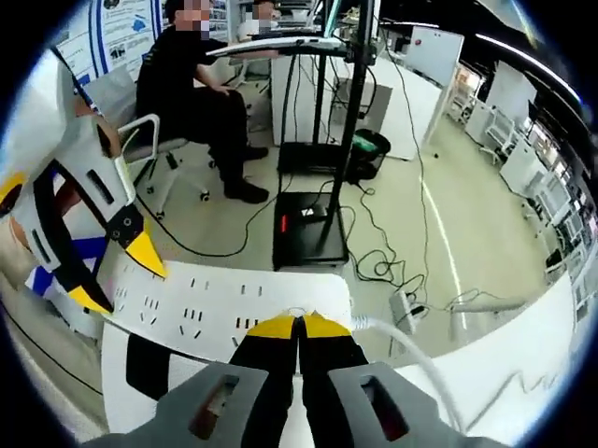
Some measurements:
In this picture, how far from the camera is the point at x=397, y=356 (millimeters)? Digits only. 691
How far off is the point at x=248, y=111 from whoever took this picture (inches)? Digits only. 74.7
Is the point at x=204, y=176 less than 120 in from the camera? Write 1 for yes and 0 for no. 1
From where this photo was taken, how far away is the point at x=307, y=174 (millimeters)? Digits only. 1331
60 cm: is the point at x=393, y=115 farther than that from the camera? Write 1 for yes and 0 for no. 1
